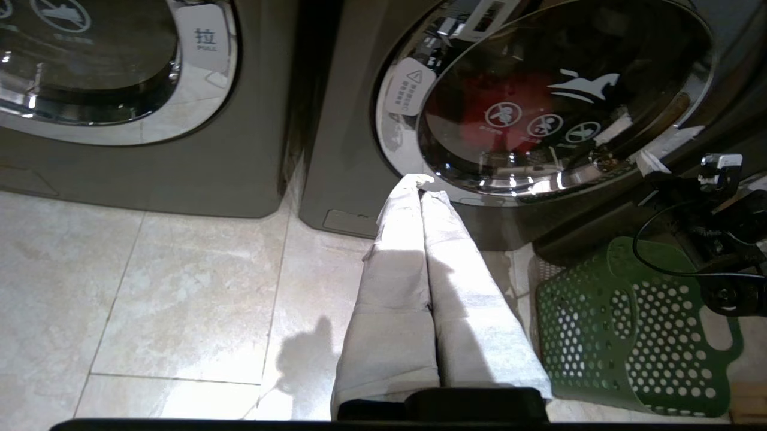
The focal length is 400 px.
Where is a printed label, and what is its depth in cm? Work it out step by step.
Location: (414, 78)
Opposite edges: (391, 80), (425, 97)
Size in pixels = √((425 - 391)² + (97 - 80)²) = 38 px
Physical size ≈ 5.4 cm
Depth = focal length × physical size / size in pixels = 400 × 5.4 / 38 = 56.8 cm
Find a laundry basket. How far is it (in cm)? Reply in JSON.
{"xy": [659, 375], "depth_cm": 98.2}
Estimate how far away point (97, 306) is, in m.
0.852
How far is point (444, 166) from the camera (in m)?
0.736
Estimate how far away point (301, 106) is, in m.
0.714
